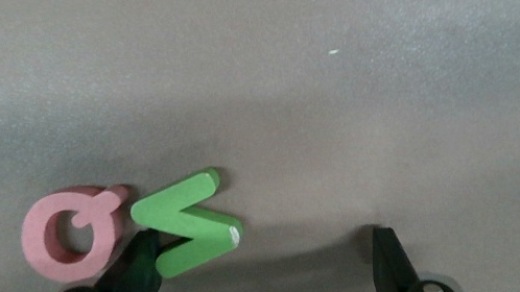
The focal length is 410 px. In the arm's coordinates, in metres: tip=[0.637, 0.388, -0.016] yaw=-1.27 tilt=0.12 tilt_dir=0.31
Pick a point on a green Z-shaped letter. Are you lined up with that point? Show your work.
Green Z-shaped letter: at (166, 211)
Spot straight below the gripper: (266, 239)
Error right in the image ≈ -0.034 m
Error up in the image ≈ 0.018 m
Image right, in the arm's axes = (cos(yaw), sin(yaw)) = (cos(-1.27), sin(-1.27)) = (0.296, -0.955)
Image up, in the arm's axes = (-sin(yaw), cos(yaw)) = (0.955, 0.296)
Move = error right * image right + error up * image up = -0.034 * (0.296, -0.955) + 0.018 * (0.955, 0.296) = (0.007, 0.038) m
Target = tip + move = (0.637, 0.388) + (0.007, 0.038) = (0.644, 0.426) m
Distance to move = sqrt(0.007^2 + 0.038^2) = 0.039 m
Lined up (within 0.02 m)? 0.039 >= 0.02, so no
